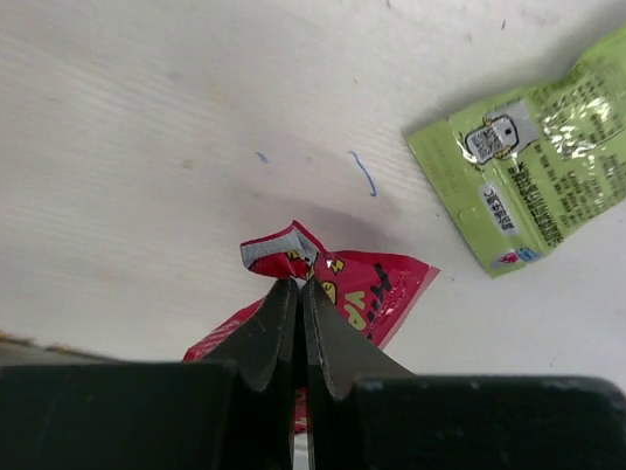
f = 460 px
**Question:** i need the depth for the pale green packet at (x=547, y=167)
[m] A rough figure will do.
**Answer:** About 0.19 m

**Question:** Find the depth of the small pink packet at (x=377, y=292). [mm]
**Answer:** About 154 mm

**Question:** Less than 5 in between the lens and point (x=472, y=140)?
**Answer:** No

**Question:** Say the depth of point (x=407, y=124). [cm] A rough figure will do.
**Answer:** About 19 cm

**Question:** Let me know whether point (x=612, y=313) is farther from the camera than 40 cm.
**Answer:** No

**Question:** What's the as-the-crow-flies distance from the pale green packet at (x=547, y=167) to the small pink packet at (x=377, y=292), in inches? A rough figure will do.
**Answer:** About 4 in

